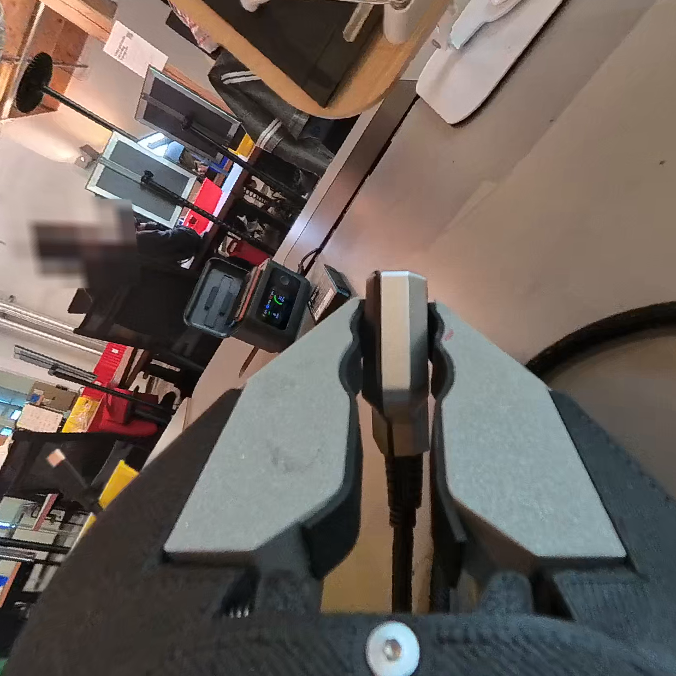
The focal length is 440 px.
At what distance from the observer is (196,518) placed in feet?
0.236

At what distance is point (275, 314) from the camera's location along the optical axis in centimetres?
41.7

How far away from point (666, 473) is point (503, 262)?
0.410ft

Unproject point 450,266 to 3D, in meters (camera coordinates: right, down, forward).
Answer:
(0.068, -0.042, 0.250)

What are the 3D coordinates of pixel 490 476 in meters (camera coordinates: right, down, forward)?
(0.027, 0.024, 0.072)

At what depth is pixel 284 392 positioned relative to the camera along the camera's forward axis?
96 mm

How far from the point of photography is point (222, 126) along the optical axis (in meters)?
1.682

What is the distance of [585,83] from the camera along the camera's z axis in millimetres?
212

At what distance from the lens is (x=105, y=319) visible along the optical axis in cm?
201.7

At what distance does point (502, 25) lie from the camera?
0.315 metres

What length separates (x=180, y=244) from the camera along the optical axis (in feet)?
7.038

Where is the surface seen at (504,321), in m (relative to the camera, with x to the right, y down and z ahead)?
(0.078, -0.008, 0.192)

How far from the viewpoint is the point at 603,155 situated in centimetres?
18.1

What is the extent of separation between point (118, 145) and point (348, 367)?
1.993 meters
